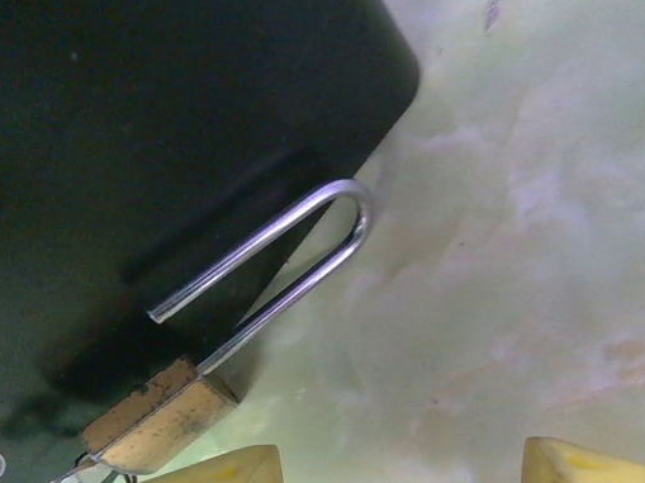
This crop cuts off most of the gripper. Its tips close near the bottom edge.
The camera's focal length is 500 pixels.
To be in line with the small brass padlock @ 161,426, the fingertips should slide 5.3 cm left.
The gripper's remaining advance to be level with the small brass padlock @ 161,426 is 1.5 cm.
